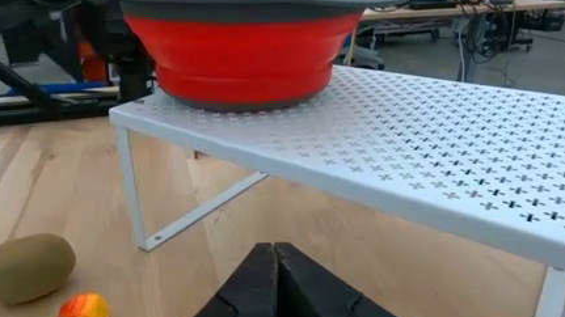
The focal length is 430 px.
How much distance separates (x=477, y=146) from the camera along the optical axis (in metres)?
0.258

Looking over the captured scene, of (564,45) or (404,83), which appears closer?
(404,83)

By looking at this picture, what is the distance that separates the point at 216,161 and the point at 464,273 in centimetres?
31.4

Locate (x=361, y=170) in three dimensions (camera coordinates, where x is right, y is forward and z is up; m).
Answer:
(0.040, 0.230, -0.007)

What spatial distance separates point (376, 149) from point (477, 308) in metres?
0.166

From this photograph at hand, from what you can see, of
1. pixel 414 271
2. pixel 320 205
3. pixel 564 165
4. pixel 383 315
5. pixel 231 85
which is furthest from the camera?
pixel 320 205

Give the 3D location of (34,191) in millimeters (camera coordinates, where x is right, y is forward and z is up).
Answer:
(-292, 467, -39)

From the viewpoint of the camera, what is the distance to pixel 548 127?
28.6 centimetres

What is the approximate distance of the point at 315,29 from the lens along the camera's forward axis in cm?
26.1

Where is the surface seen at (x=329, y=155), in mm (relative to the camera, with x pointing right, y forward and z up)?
(26, 246, 1)

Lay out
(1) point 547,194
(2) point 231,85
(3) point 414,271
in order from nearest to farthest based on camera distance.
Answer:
(1) point 547,194 → (2) point 231,85 → (3) point 414,271

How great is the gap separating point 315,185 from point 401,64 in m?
3.902

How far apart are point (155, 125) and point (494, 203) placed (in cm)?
20.8

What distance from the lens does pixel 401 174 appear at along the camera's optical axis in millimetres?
226

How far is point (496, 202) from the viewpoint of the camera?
0.202 m

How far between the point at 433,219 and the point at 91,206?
367 millimetres

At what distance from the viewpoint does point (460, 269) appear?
1.211ft

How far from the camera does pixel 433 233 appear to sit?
41.7 centimetres

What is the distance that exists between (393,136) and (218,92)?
0.115m

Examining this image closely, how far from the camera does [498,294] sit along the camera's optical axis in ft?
1.129

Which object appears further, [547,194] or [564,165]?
[564,165]

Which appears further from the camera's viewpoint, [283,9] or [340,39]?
[340,39]

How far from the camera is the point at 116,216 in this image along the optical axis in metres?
0.424
